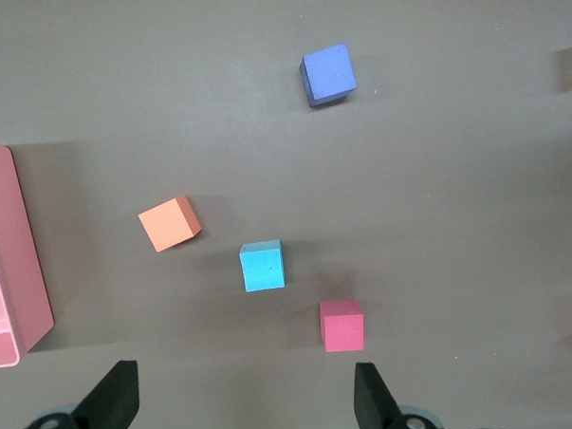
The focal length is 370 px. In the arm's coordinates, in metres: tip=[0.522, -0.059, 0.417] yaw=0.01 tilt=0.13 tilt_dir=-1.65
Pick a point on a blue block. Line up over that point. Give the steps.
Blue block: at (326, 68)
Where the gripper would land: (267, 212)
Gap right in the image ~ 0.083 m
Gap up in the image ~ 0.199 m
Image right, in the arm's axes = (cos(yaw), sin(yaw)) = (cos(0.01), sin(0.01)) = (1.000, 0.010)
Image up, in the arm's axes = (-sin(yaw), cos(yaw)) = (-0.010, 1.000)
Move = gap right * image right + gap up * image up = 0.083 * (1.000, 0.010) + 0.199 * (-0.010, 1.000) = (0.081, 0.200) m
Goal = tip + move = (0.522, -0.059) + (0.081, 0.200) = (0.603, 0.141) m
Length of the move = sqrt(0.081**2 + 0.200**2) = 0.216 m
Lined up already (within 0.02 m)? 0.216 >= 0.02, so no
